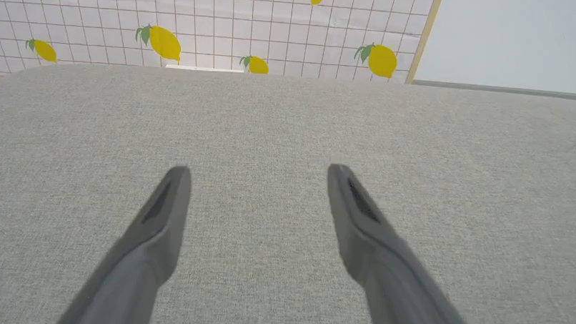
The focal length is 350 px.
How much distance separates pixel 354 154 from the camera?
0.312m

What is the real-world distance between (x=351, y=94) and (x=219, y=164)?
19.3 cm

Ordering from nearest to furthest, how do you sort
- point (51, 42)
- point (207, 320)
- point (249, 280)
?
point (207, 320) < point (249, 280) < point (51, 42)

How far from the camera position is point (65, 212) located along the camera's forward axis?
0.731 ft

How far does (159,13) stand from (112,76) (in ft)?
1.589

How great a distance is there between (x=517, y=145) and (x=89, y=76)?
46.0 centimetres

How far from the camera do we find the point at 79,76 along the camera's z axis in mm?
386

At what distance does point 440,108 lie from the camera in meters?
0.397

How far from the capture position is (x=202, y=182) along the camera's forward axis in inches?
10.26

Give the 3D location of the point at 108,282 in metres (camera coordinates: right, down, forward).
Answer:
(-0.036, 0.024, 0.066)

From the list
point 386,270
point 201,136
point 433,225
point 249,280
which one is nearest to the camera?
point 386,270

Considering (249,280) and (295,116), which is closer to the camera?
(249,280)

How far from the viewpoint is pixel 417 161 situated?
313mm

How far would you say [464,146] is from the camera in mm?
339

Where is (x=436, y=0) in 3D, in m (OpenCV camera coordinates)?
(0.338, -0.371, 0.831)

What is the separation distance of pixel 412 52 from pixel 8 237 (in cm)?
91.4

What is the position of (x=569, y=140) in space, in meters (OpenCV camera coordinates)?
(0.282, -0.022, 0.379)

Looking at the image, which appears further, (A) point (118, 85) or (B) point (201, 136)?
(A) point (118, 85)

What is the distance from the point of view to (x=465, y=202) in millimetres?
279

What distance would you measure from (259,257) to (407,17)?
0.805 metres

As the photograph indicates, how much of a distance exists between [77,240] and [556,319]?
288 mm

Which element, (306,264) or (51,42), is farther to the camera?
(51,42)

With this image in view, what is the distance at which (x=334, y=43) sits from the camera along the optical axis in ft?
2.874
